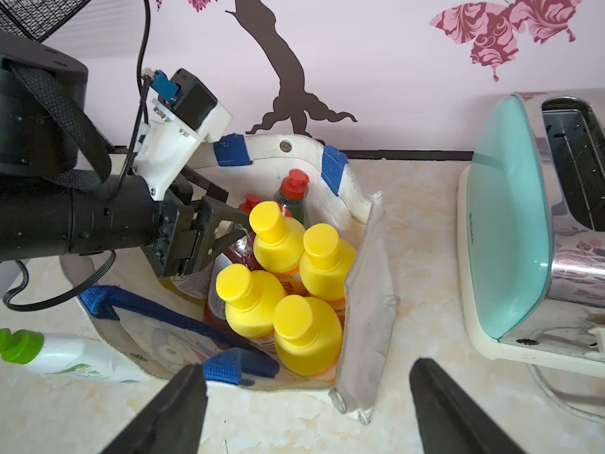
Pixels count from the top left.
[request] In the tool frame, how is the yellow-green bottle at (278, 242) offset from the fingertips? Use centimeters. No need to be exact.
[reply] Left by 3 cm, down by 4 cm and forward by 15 cm
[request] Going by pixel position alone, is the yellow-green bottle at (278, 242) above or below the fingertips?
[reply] Above
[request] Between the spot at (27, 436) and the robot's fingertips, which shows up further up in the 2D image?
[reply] The robot's fingertips
